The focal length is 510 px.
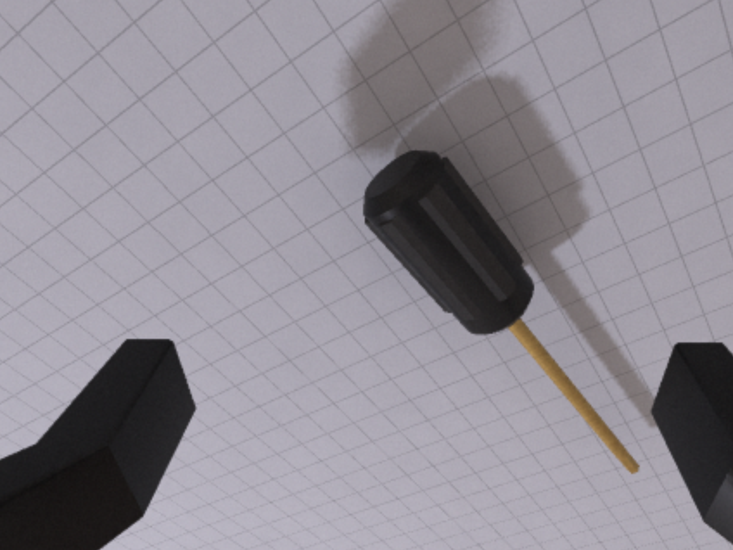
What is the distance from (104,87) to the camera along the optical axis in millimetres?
122

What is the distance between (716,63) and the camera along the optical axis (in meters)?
0.102

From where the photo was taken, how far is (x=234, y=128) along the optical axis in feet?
0.407

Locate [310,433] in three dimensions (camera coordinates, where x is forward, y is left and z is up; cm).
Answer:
(18.7, 1.9, -5.7)

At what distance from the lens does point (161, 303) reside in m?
0.158

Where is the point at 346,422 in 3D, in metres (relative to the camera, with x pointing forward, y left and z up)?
(0.182, 0.006, -0.052)

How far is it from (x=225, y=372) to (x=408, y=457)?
7.3cm

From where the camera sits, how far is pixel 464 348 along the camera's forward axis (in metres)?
0.156

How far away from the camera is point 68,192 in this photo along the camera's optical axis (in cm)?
14.0

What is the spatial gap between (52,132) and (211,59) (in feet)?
0.148

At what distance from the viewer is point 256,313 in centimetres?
15.7

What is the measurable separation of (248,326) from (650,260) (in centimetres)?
11.7

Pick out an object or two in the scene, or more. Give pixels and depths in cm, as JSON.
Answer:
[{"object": "screwdriver", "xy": [464, 262], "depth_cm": 11.2}]

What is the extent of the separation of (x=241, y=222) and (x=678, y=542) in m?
0.220

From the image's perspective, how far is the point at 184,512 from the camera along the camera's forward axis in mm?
225
